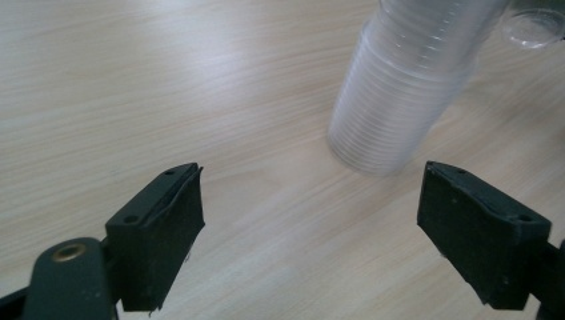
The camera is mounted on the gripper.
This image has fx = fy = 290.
the spot at (436,204) depth (from camera):
8.9 centimetres
distance between the spot at (488,55) and the spot at (527,290):
40.3 centimetres
the spot at (436,204)–the spot at (185,86) distance:
23.2 centimetres
